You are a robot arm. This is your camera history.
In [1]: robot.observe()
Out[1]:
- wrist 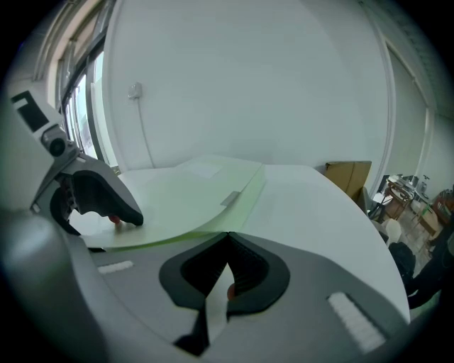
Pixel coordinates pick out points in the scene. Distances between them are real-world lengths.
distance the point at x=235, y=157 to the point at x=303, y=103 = 0.449 meters.
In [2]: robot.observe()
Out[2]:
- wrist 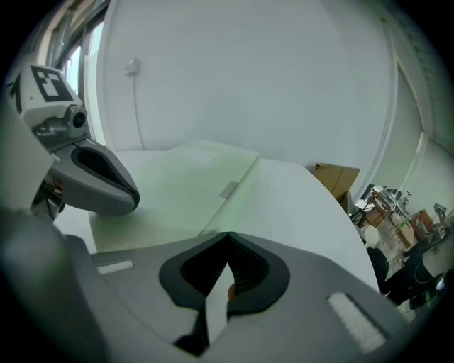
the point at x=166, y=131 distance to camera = 0.517 meters.
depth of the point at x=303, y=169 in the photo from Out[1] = 0.358 meters.
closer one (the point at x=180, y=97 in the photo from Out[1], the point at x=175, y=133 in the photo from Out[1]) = The point at x=180, y=97 in the photo from Out[1].
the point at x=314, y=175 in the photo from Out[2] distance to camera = 0.565 meters.
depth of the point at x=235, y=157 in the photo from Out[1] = 0.563 meters.
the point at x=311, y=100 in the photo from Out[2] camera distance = 0.382 meters.
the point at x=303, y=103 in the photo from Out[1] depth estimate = 0.395 meters.
